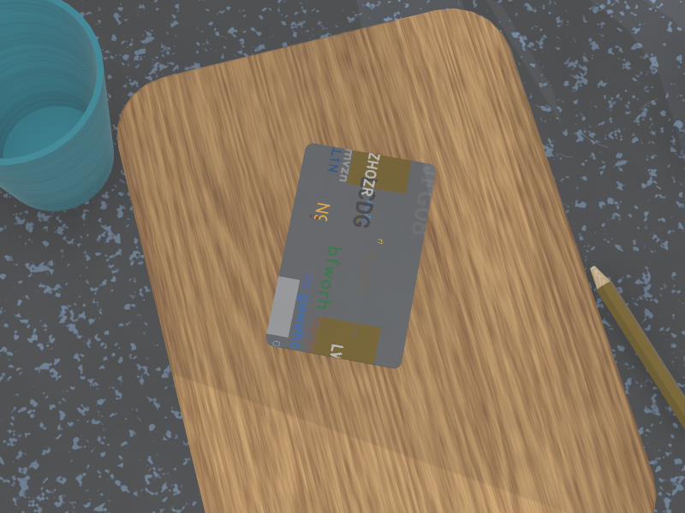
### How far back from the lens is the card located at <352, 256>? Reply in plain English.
Roughly 50.9 centimeters from the viewpoint.

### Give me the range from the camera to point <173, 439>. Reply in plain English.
Estimated at 63.5 centimeters.

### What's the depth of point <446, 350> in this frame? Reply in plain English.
About 49.9 centimeters.

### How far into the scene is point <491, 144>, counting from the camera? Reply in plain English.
Looks like 52.3 centimeters.

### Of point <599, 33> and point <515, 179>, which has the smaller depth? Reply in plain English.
Point <515, 179> is in front.

